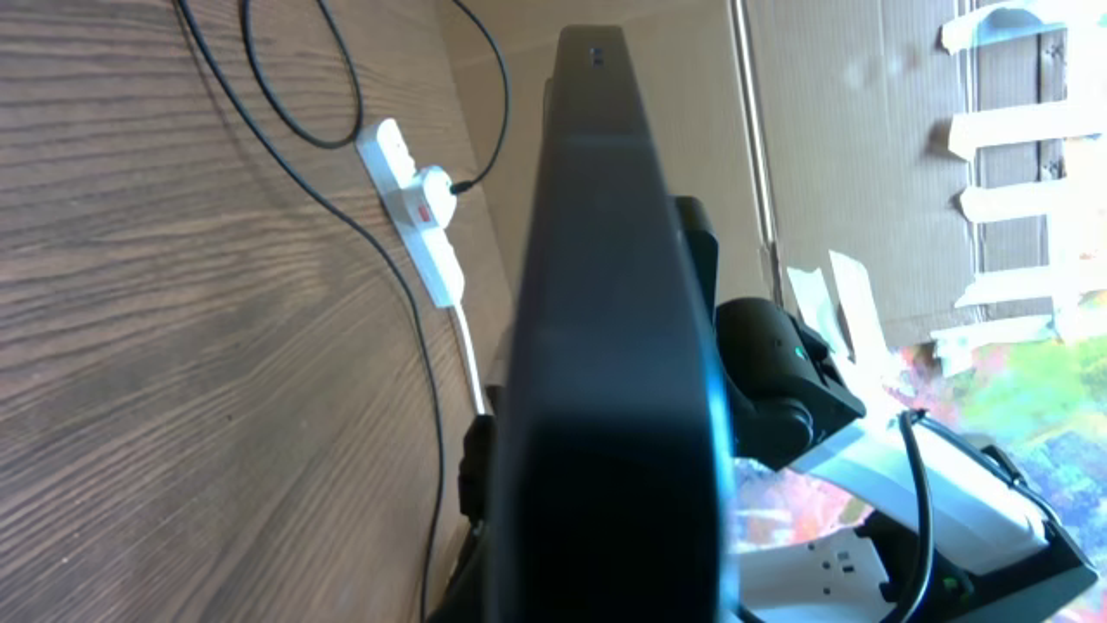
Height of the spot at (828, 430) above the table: 0.306 meters
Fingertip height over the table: 0.215 meters
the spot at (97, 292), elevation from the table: 0.000 meters
